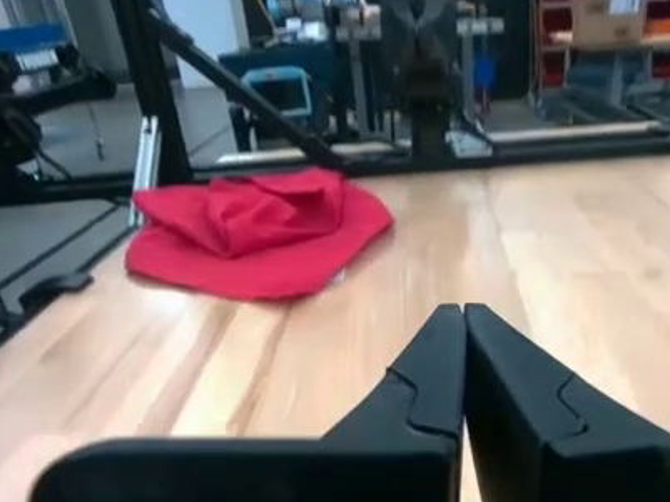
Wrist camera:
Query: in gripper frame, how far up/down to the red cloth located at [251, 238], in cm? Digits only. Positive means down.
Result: 13.0
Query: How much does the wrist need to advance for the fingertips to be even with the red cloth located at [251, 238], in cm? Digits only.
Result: 38.2
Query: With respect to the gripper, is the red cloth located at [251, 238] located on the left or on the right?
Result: left
